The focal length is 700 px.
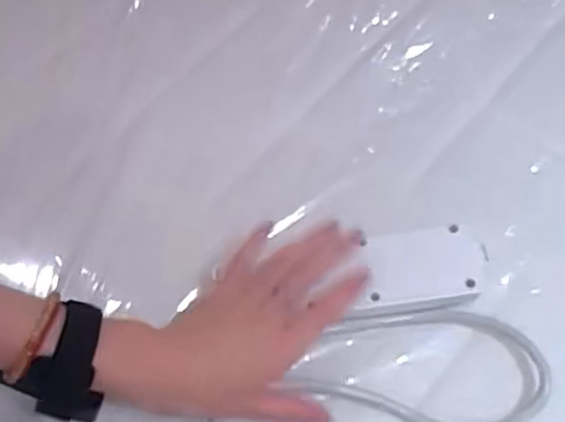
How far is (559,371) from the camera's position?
19.56 inches

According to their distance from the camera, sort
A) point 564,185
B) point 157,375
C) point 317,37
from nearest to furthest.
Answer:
point 157,375, point 564,185, point 317,37

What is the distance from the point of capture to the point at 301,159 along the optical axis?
0.562 meters

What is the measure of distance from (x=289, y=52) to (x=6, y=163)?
0.866ft

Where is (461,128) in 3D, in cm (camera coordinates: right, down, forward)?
(14.1, -6.8, 57.6)

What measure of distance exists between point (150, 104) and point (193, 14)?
0.109 m

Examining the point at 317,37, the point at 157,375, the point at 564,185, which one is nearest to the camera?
the point at 157,375

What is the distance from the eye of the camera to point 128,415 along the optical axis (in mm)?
483

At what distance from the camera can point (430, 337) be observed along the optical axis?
1.648 ft

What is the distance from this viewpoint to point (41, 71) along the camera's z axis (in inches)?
24.66

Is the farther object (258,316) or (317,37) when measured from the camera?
(317,37)

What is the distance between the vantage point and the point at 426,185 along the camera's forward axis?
55.4cm

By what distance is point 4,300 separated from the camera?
385 mm

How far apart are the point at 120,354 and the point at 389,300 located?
18.4cm

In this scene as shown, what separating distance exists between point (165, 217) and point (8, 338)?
213 millimetres

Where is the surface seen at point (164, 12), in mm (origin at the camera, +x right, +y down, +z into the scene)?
(-113, -188, 645)

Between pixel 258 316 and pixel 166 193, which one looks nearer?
pixel 258 316

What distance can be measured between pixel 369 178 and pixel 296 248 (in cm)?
11.6

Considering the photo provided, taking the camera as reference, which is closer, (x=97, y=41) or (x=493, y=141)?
(x=493, y=141)

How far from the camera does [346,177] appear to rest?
55.4cm

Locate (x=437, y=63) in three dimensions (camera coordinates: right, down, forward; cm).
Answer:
(12.9, -12.5, 59.9)

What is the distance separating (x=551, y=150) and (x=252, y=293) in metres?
0.273

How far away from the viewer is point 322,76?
59.6 cm
